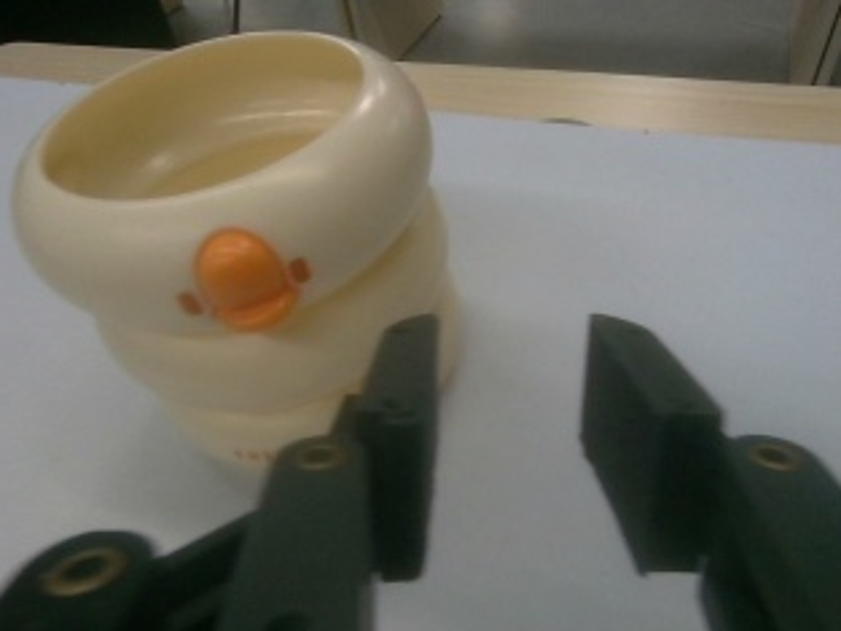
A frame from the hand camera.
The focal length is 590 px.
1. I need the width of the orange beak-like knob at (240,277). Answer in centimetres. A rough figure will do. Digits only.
2
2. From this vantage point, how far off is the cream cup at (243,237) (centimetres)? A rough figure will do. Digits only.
12
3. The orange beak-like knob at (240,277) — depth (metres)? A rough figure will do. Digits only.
0.12
